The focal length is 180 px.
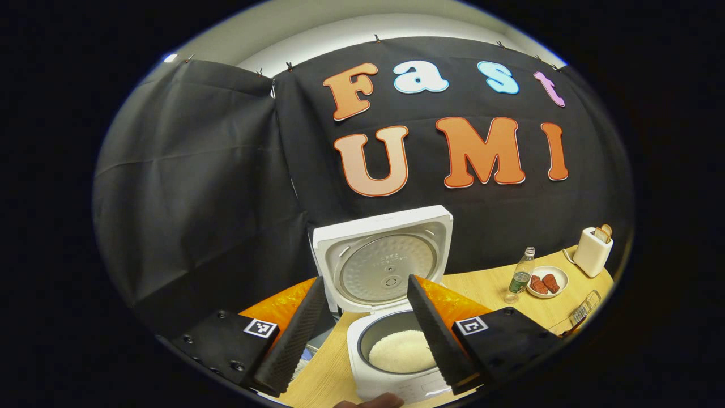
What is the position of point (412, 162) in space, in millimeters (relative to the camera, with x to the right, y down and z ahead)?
(199, -194, 679)

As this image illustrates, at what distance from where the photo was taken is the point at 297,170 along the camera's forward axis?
2.982ft

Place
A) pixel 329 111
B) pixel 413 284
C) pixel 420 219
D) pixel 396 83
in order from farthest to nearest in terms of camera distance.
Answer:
pixel 329 111, pixel 396 83, pixel 420 219, pixel 413 284

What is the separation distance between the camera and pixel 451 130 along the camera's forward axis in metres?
0.58

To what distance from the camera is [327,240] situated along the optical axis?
258mm

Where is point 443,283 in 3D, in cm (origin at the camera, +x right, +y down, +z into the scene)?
(31.2, 33.7, 59.4)

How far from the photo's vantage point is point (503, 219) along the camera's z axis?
57.7cm

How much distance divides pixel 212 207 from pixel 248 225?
0.18m

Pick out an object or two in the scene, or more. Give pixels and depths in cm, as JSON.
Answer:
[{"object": "open rice cooker", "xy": [391, 266], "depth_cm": 30.5}]

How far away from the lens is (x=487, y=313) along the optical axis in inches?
2.50

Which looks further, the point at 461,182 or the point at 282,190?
the point at 282,190

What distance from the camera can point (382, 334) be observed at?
1.044 feet

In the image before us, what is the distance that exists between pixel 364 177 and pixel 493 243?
2.171 ft

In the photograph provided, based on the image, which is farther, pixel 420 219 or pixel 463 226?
pixel 463 226

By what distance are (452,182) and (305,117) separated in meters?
0.81

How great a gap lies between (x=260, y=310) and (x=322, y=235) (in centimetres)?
18.5

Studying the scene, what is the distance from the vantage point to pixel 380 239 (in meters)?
0.28

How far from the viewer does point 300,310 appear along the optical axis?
0.298 ft
